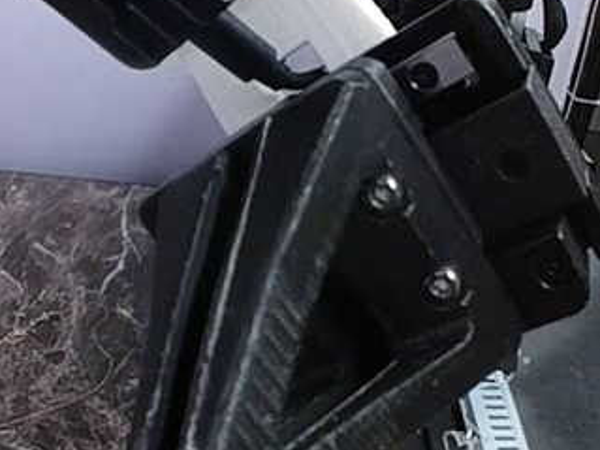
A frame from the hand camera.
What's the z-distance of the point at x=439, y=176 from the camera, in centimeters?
11.9 cm
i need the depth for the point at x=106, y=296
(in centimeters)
54.6 cm
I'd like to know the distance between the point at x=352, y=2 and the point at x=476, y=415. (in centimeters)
41.3 cm
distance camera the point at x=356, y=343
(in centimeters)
13.0 cm
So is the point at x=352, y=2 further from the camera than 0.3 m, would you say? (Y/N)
N
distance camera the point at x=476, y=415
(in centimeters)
47.9 cm
